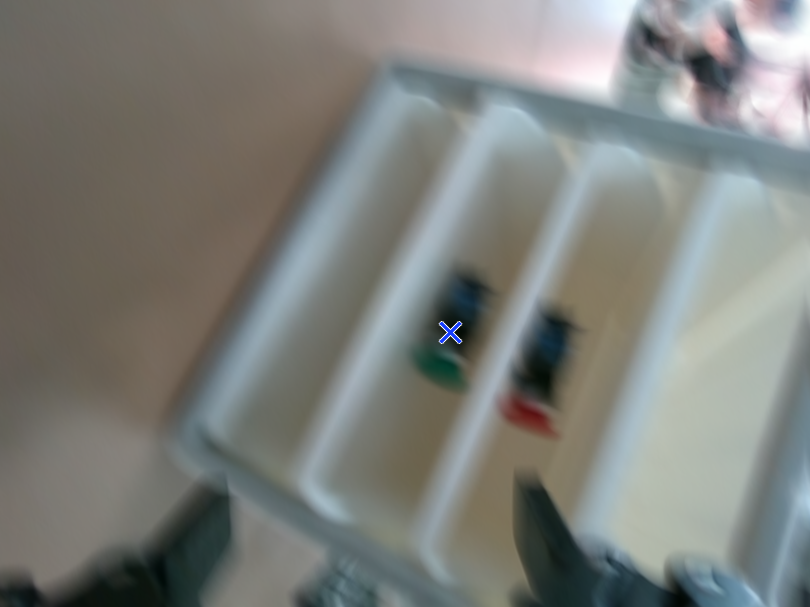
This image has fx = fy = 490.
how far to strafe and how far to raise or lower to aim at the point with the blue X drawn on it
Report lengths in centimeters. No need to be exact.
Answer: 4 centimetres right, then 3 centimetres up
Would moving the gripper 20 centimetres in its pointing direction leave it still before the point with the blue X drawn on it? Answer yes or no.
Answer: no
